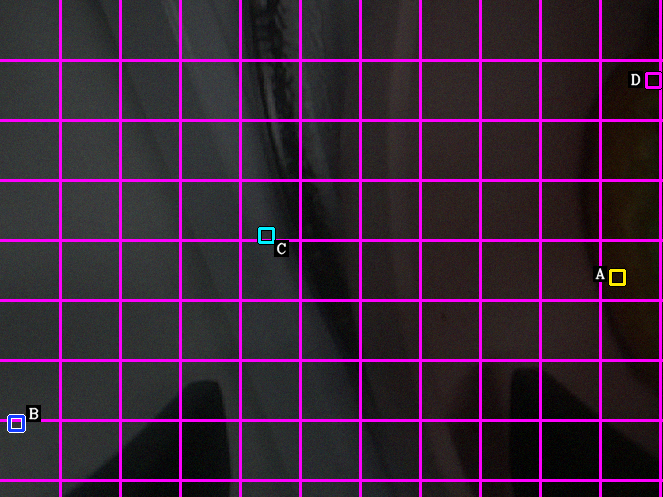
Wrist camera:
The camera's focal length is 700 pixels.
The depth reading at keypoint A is 14cm.
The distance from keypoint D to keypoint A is 4cm.
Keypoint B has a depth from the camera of 14cm.
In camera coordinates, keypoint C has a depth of 12cm.
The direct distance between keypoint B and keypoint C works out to 6cm.
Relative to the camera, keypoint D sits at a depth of 14cm.
